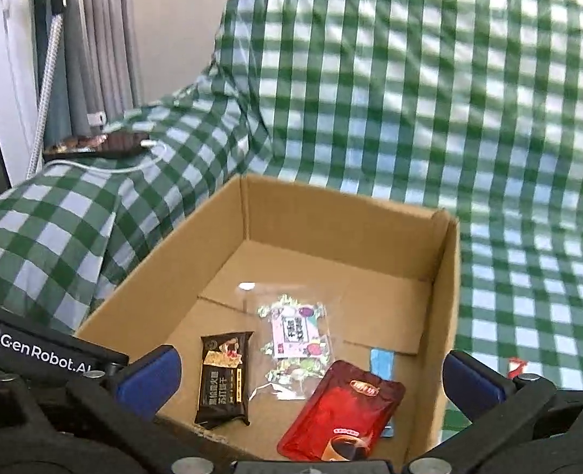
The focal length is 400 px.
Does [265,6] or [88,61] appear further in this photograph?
[88,61]

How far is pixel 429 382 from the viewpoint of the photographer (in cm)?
30.5

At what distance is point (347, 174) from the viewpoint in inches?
30.02

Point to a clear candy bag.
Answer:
(295, 334)

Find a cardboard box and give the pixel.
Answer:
(446, 305)

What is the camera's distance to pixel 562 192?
626mm

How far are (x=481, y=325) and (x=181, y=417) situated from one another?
377mm

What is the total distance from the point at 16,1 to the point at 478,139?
1.21 metres

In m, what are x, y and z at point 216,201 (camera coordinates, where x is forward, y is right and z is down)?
(0.482, -0.091, -0.043)

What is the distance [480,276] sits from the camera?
54.9 cm

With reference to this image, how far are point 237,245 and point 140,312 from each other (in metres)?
0.21

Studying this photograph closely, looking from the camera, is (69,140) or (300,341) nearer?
(300,341)

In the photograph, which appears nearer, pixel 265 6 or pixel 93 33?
pixel 265 6

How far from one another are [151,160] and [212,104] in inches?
9.22

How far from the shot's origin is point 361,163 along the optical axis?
74.6 cm

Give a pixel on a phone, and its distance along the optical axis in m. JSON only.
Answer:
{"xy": [100, 145], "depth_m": 0.524}

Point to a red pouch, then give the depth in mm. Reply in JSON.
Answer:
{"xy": [343, 413], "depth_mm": 336}

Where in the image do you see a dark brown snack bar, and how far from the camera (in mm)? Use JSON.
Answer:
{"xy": [224, 380], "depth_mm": 357}

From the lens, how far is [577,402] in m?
0.07

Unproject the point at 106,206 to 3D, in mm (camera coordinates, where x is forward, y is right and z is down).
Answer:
(466, -230, -40)

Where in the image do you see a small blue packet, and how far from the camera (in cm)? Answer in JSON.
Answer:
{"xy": [381, 361], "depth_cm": 40.0}

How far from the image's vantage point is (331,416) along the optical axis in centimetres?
33.5

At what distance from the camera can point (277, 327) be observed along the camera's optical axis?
42.0 centimetres
